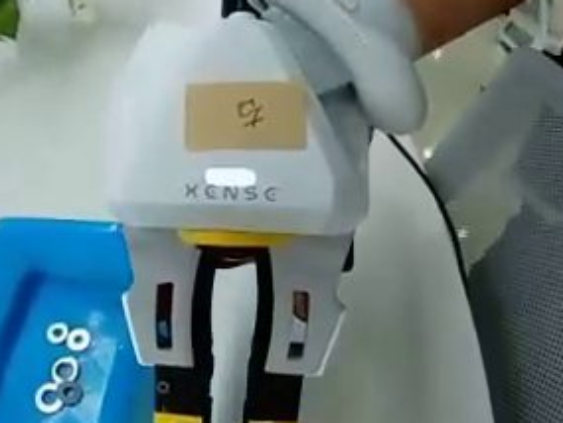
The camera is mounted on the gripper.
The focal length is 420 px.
> Which has the larger depth value, the washers at <66, 366> or the surface at <465, 297>?
the surface at <465, 297>
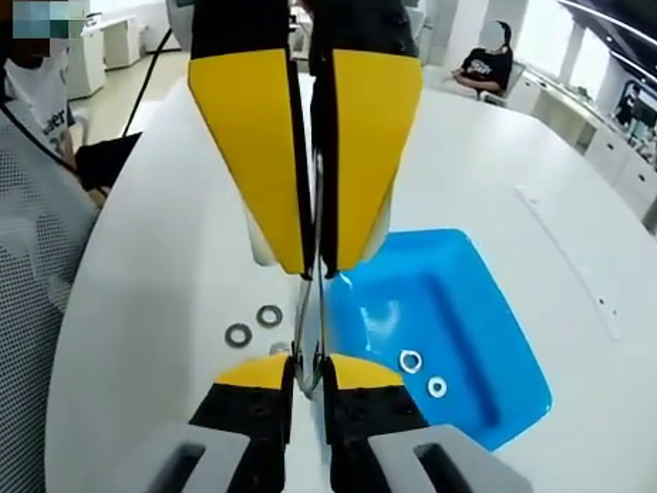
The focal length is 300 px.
> Which has the larger depth value, the surface at <137, 36> or the surface at <539, 64>?
the surface at <539, 64>
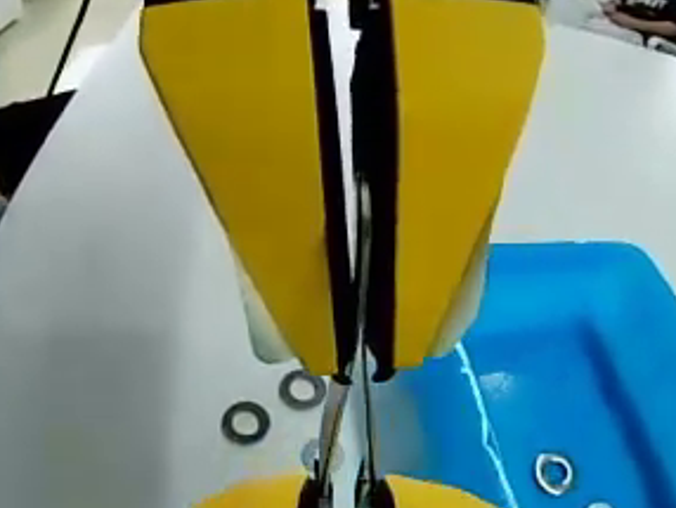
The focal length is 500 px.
> Which has the larger depth value, the blue container at <644, 372> or the surface at <554, 12>?
the surface at <554, 12>
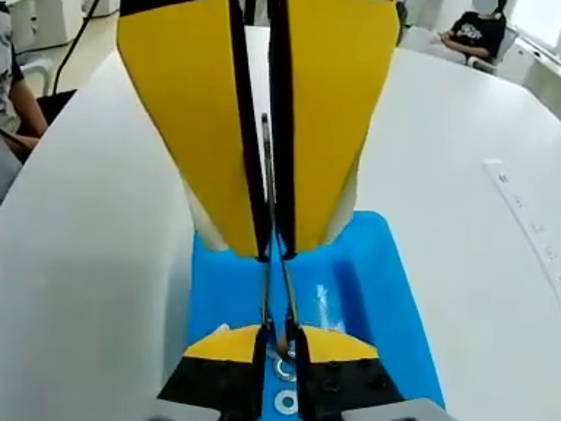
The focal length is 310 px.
> Which has the larger depth value, the surface at <433, 97> or the surface at <120, 160>?
the surface at <433, 97>
